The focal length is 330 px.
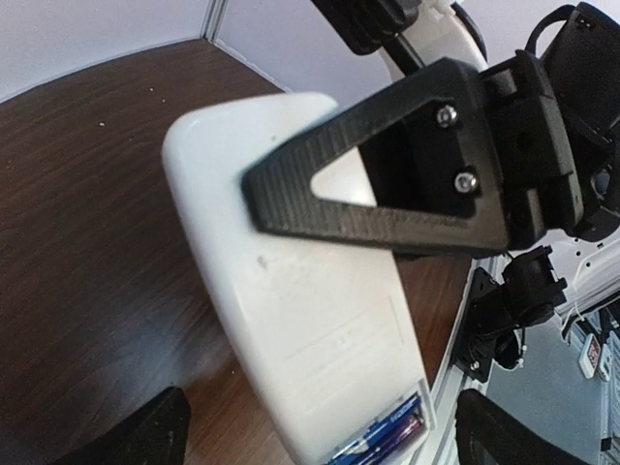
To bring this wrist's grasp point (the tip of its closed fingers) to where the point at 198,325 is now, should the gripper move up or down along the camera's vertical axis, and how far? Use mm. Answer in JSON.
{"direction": "down", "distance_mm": 24}

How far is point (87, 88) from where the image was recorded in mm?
375

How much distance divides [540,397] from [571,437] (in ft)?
0.426

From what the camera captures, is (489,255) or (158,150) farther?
(158,150)

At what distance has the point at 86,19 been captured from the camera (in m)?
0.362

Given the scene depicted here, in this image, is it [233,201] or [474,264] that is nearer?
[233,201]

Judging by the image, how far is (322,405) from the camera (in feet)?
0.265

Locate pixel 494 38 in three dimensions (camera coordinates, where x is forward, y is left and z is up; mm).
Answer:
(397, -280, 324)

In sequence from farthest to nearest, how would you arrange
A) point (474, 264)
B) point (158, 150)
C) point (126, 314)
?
point (474, 264) > point (158, 150) > point (126, 314)

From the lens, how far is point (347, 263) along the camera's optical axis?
8.6 cm

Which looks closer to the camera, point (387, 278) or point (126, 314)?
point (387, 278)

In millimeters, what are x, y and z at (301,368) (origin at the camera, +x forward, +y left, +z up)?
(78, 4, -32)

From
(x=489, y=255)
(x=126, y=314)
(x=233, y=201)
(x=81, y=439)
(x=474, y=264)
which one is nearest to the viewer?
(x=233, y=201)

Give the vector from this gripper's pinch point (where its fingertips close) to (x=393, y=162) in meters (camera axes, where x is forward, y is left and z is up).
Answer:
(0.018, -0.026, 0.081)

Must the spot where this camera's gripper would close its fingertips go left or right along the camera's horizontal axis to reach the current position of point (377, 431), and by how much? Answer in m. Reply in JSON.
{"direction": "right", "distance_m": 0.018}

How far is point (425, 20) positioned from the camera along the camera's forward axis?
4.19 inches

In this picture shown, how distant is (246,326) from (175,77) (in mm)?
547

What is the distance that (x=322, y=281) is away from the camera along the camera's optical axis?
0.081 metres

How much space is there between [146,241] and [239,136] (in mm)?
279

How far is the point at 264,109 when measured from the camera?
75 mm

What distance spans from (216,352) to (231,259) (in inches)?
9.38

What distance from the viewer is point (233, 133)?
7.1 cm

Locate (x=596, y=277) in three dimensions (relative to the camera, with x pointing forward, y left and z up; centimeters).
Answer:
(28.0, -31.9, -4.0)

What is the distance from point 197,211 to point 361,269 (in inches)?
1.80

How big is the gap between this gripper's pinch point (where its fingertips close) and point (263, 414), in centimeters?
20.1

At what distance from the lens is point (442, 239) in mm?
84

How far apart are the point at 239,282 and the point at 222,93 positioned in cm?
51.2
